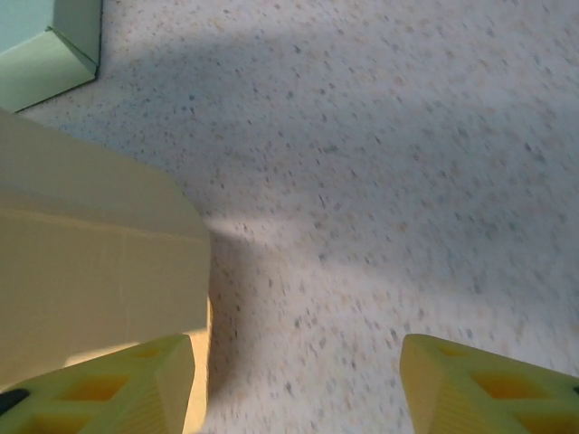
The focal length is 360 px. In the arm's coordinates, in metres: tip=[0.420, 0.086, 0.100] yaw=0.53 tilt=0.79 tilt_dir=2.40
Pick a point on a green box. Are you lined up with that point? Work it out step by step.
Green box: pixel (49, 36)
Spot straight below the gripper: (346, 339)
Error right in the picture ~ -0.190 m
Error up in the picture ~ 0.200 m
Picture right, in the arm's axes = (cos(yaw), sin(yaw)) = (cos(0.53), sin(0.53)) = (0.863, 0.506)
Picture up, in the arm's axes = (-sin(yaw), cos(yaw)) = (-0.506, 0.863)
Move = error right * picture right + error up * picture up = -0.190 * (0.863, 0.506) + 0.200 * (-0.506, 0.863) = (-0.265, 0.076) m
New position = tip + move = (0.420, 0.086) + (-0.265, 0.076) = (0.155, 0.162) m
Length of the move = sqrt((-0.265)**2 + 0.076**2) = 0.276 m
Lined up (within 0.02 m)? 0.276 >= 0.02, so no
